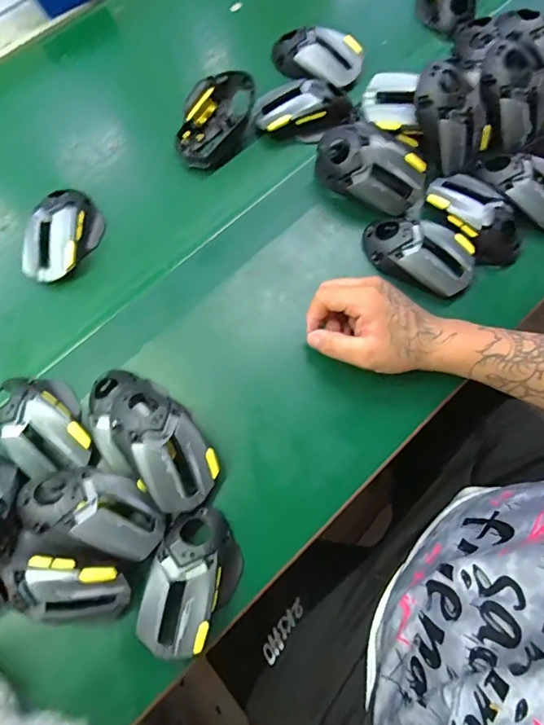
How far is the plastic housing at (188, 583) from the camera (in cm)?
42.6
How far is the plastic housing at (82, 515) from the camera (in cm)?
41.2
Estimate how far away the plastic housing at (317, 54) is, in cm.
60.4
